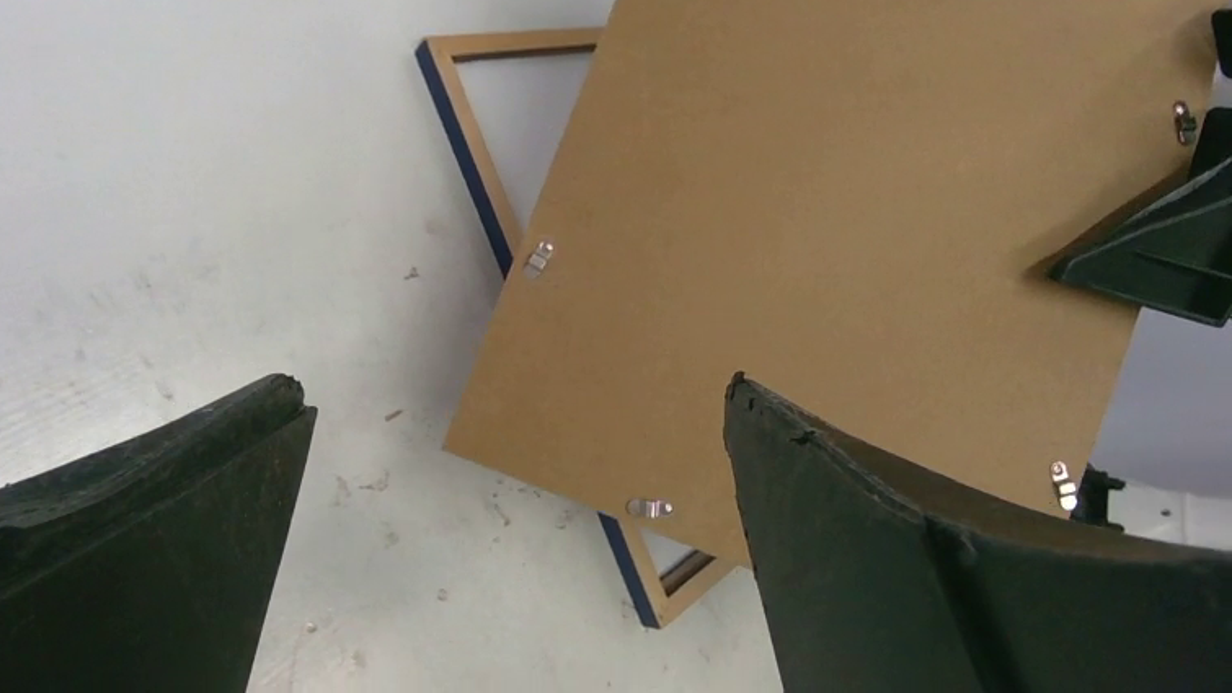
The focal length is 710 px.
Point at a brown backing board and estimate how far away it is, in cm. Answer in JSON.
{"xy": [883, 85], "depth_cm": 34.9}
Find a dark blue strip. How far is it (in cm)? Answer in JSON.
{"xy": [421, 49], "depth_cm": 49.8}
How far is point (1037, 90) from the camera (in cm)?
34.7
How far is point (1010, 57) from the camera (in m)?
0.35
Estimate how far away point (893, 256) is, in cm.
35.0
